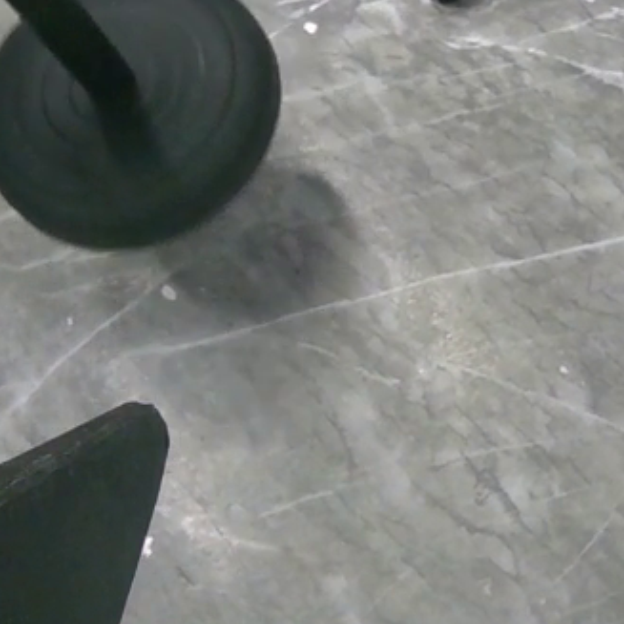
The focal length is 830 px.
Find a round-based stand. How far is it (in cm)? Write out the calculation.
Location: (115, 174)
Edges: (10, 203), (250, 14)
Apparent size = sqrt((250 - 10)**2 + (203 - 14)**2) = 305 px
Real size ~ 10.5 cm
Distance from the camera = focal length * real size / apparent size = 830 * 10.5 / 305 = 28.6 cm
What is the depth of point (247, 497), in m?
0.33
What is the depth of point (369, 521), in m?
0.32
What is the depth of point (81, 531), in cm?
11.8
